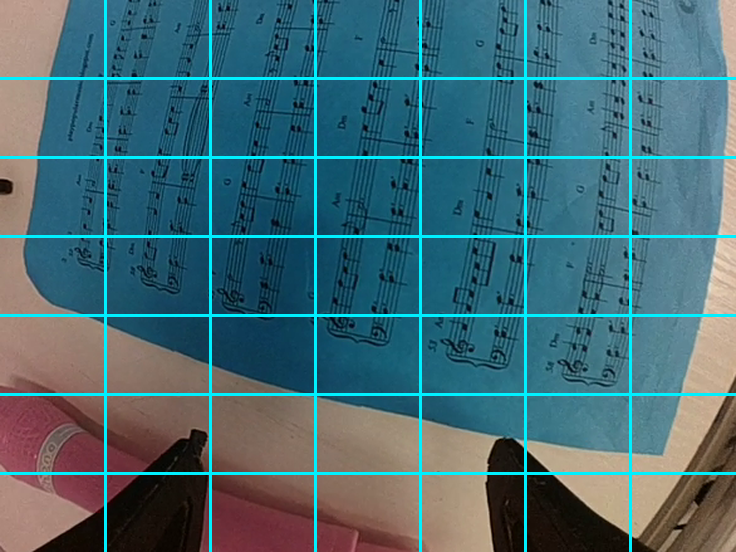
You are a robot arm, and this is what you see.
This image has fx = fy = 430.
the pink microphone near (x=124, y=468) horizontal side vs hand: Left.
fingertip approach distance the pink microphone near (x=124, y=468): 0.030 m.
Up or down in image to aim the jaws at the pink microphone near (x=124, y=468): Down.
